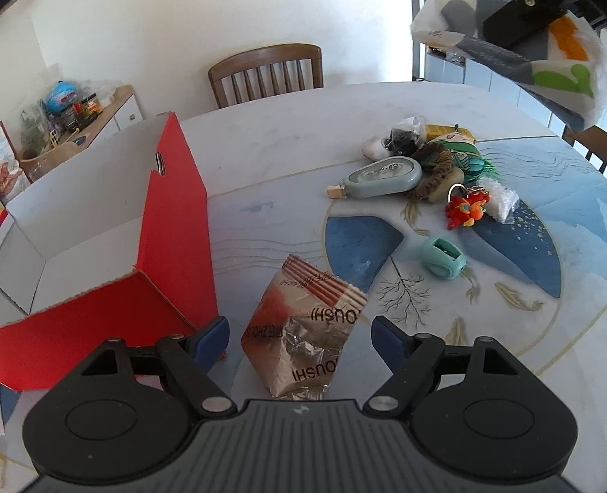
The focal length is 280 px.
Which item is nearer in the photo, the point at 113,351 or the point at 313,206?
the point at 113,351

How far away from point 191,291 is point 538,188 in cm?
40.8

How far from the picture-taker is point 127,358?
76 millimetres

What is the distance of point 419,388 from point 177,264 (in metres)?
0.140

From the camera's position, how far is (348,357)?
0.182 m

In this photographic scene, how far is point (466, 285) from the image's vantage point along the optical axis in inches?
7.96

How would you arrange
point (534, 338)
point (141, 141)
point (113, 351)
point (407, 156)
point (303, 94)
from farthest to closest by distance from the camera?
point (303, 94) > point (407, 156) > point (141, 141) > point (534, 338) > point (113, 351)

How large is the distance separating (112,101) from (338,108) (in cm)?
94.5

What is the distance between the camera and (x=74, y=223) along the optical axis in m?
0.280

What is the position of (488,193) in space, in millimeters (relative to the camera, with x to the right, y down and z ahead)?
(187, -59, 234)

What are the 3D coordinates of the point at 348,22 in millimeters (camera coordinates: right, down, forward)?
(210, -1011, 932)

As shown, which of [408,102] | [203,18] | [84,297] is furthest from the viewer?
[203,18]

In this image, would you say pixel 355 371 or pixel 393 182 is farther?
pixel 393 182

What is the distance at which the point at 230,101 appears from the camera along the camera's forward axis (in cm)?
101.9

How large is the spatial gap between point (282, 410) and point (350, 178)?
0.837 ft

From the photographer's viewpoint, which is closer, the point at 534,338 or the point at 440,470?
the point at 440,470

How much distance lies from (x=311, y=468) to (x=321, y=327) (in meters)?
0.077

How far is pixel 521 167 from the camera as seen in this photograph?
0.301 m

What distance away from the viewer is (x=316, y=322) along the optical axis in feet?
0.384

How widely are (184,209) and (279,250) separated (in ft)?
0.294

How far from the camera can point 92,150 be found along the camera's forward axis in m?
0.235

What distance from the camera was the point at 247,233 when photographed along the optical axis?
0.888ft

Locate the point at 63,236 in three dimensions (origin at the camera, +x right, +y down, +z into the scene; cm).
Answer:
(-32.0, -2.2, 28.3)
